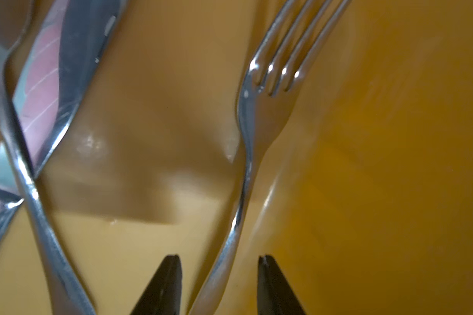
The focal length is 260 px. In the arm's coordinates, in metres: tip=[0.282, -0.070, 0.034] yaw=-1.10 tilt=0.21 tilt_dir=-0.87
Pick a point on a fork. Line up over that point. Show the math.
Fork: pixel (261, 117)
Going straight down, the gripper lands at: (204, 227)
Gap right in the image ≈ 0.021 m
Gap up in the image ≈ 0.049 m
Image right, in the arm's axes = (cos(yaw), sin(yaw)) = (cos(-1.10), sin(-1.10)) = (0.454, -0.891)
Image up, in the arm's axes = (-sin(yaw), cos(yaw)) = (0.891, 0.454)
Move = gap right · image right + gap up · image up = 0.021 · (0.454, -0.891) + 0.049 · (0.891, 0.454) = (0.053, 0.004) m
Target = tip + move = (0.282, -0.070) + (0.053, 0.004) = (0.335, -0.066) m
Distance to move = √(0.053² + 0.004²) = 0.053 m
Lined up already (within 0.02 m)? 0.053 ≥ 0.02, so no
